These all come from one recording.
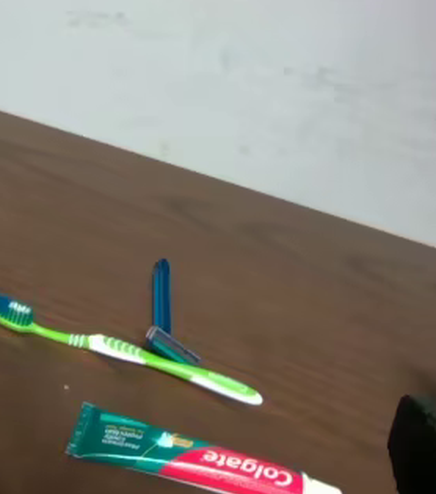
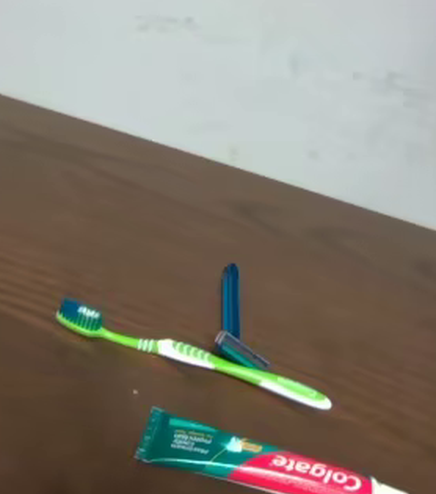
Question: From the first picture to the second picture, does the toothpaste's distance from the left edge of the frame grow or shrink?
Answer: grow

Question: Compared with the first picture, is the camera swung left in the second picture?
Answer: yes

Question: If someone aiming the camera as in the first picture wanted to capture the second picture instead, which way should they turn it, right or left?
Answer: left

